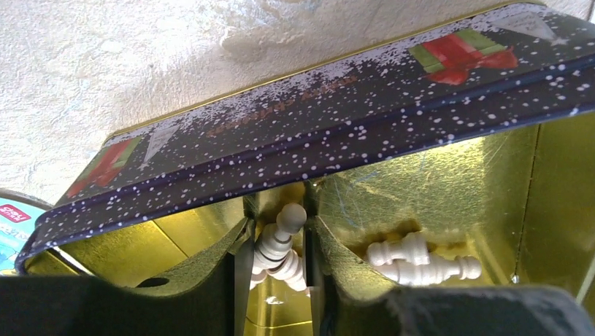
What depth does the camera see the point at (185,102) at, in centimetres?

The camera is 11.5 cm from the point at (185,102).

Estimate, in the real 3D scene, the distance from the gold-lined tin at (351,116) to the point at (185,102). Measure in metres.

Best guess: 0.068 m.

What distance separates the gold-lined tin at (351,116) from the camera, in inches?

2.9 in or so.

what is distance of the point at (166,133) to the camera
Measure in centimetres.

Estimated at 10.5 cm.

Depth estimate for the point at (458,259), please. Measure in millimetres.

159 mm, roughly.

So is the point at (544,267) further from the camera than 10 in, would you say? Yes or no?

no

